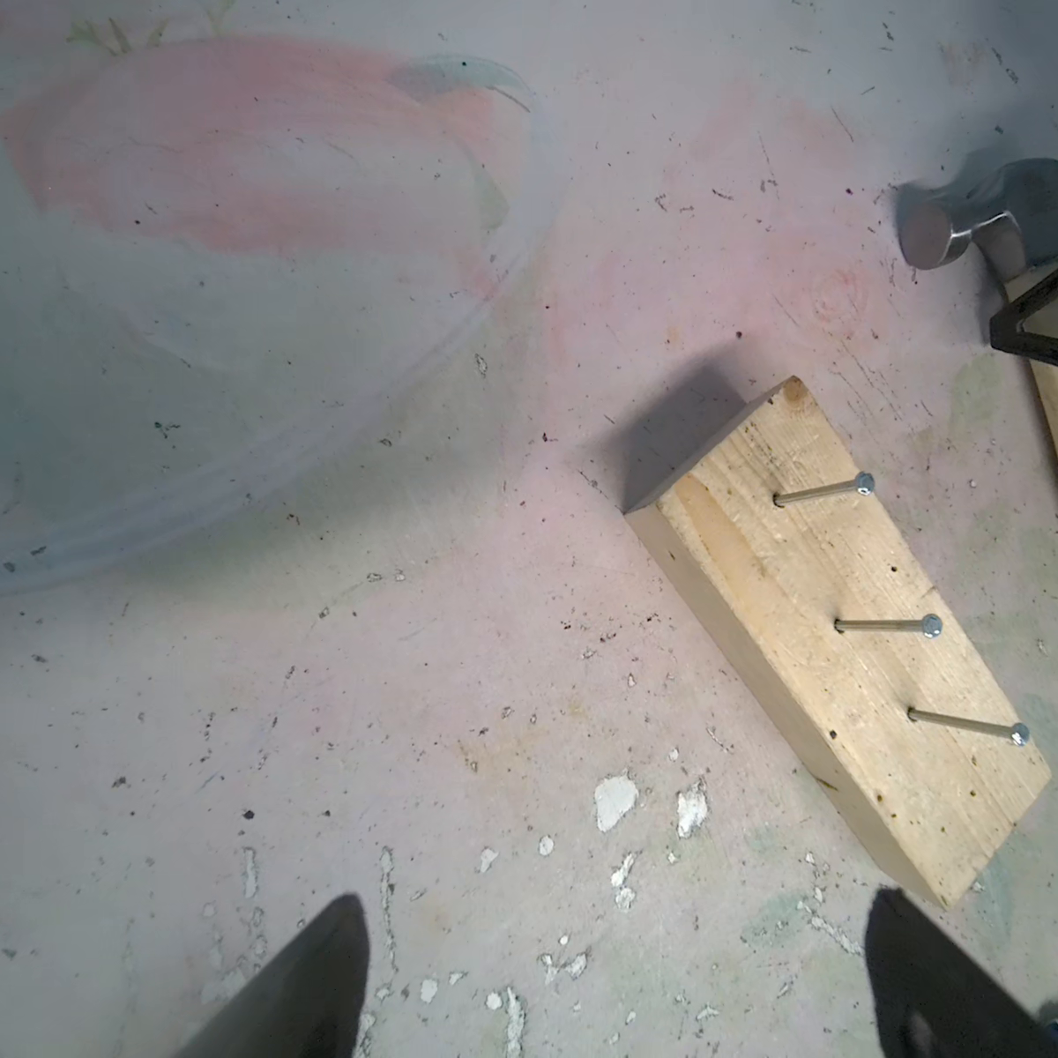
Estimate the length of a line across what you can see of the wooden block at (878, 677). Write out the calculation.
True size ~ 20.1 cm
Endpoints: (709, 443), (1000, 845)
Size in pixels = sqrt((1000 - 709)**2 + (845 - 443)**2) = 496 px
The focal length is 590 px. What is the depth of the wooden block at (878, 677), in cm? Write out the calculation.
Depth = focal length * true size / size in pixels = 590 * 20.1 / 496 = 23.9 cm
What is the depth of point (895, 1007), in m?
0.081
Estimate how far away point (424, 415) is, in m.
0.229
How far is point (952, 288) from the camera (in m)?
0.305
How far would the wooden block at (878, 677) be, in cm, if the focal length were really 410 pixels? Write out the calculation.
Depth = focal length * true size / size in pixels = 410 * 20.1 / 496 = 16.6 cm
